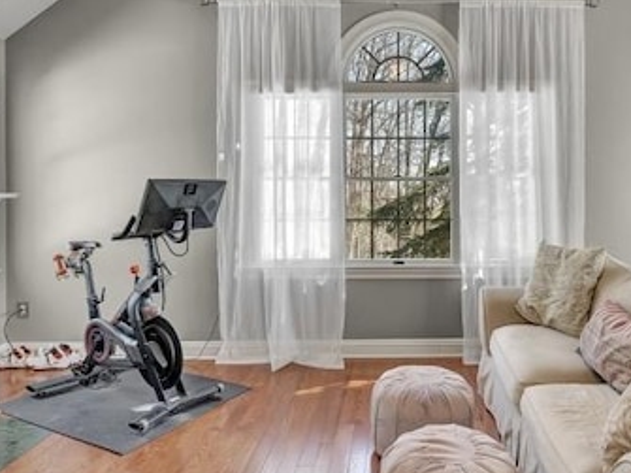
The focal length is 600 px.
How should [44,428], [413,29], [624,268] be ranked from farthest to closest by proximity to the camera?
[413,29]
[44,428]
[624,268]

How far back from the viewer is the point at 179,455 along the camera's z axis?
3.18 metres

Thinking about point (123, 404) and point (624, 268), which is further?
point (123, 404)

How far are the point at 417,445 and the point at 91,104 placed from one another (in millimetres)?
3708

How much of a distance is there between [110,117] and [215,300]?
1586 mm

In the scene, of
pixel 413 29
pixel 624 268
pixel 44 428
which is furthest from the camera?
pixel 413 29

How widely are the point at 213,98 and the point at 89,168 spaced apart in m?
1.07

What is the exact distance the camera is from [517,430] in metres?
2.64

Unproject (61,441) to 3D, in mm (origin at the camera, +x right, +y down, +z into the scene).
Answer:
(-1287, 1057, 3450)

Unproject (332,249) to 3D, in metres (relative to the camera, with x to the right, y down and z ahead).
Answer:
(0.14, 0.09, 4.42)

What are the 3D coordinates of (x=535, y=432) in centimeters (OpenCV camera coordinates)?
(83, 74, 219)

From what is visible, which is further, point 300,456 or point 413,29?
point 413,29

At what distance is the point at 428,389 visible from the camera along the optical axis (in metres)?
2.86

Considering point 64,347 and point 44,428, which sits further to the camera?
point 64,347

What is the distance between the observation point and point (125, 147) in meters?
4.75

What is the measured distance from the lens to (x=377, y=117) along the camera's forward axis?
4.60m

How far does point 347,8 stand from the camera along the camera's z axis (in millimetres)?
4422

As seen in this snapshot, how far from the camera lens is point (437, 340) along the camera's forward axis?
4.54m

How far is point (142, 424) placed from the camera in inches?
136

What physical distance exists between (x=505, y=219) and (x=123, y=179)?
2.88 metres

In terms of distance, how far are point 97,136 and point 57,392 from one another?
6.04 feet

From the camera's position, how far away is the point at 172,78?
184 inches

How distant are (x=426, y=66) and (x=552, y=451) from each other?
10.6 feet
